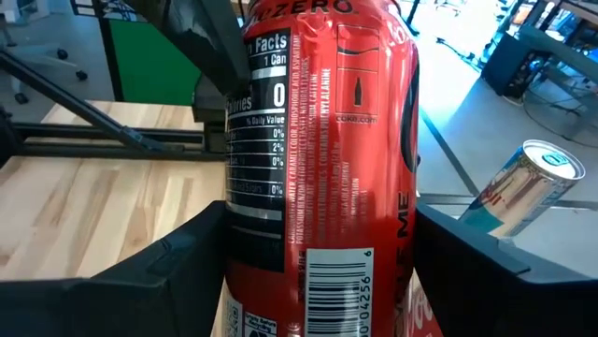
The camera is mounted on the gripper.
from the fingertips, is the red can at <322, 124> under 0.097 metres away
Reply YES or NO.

YES

